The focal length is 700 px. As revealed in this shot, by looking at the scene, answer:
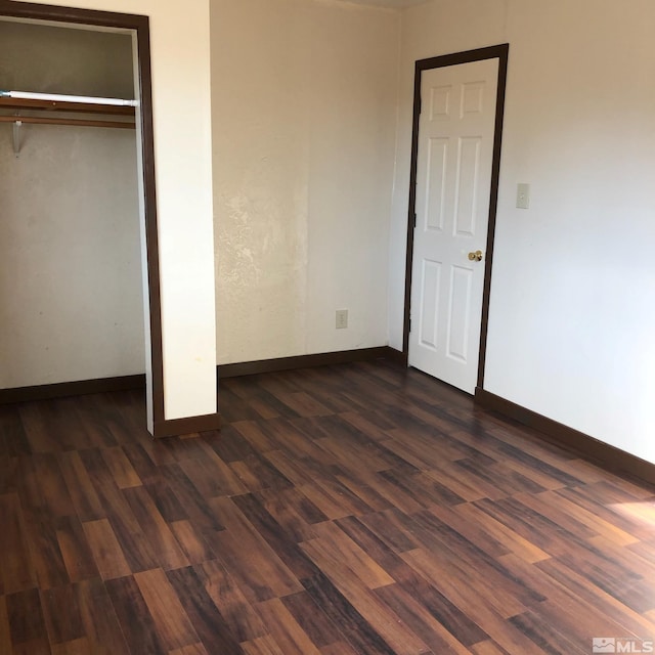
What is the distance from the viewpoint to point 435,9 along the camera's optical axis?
4.55m

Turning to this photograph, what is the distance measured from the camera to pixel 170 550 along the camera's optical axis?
271cm

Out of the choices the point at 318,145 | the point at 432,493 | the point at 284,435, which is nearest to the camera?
the point at 432,493

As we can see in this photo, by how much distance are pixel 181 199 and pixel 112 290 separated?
1.08 metres

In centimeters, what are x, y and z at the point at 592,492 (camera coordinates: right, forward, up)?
(123, 327, -77)

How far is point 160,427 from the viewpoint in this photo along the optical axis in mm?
3764

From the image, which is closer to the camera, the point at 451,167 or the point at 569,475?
the point at 569,475

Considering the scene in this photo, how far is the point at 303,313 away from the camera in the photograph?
16.5 ft

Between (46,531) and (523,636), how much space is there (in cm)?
185

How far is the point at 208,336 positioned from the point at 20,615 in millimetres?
1780

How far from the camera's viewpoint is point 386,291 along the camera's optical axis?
17.5 feet

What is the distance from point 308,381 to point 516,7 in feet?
8.58

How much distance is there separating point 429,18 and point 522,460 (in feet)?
9.53

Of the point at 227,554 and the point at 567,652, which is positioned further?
the point at 227,554

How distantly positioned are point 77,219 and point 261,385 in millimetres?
1564

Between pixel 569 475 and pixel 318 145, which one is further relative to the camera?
pixel 318 145

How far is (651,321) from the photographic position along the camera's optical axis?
331cm

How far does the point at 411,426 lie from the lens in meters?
4.05

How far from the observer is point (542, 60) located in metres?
3.76

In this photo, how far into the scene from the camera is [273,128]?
4656 millimetres

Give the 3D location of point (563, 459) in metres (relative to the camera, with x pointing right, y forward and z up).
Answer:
(1.22, 3.64, -0.68)

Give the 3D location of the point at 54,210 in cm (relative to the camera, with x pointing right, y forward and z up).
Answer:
(-160, 414, 69)

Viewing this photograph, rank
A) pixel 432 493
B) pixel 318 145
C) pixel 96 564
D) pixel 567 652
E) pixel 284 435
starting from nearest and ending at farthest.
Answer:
pixel 567 652, pixel 96 564, pixel 432 493, pixel 284 435, pixel 318 145
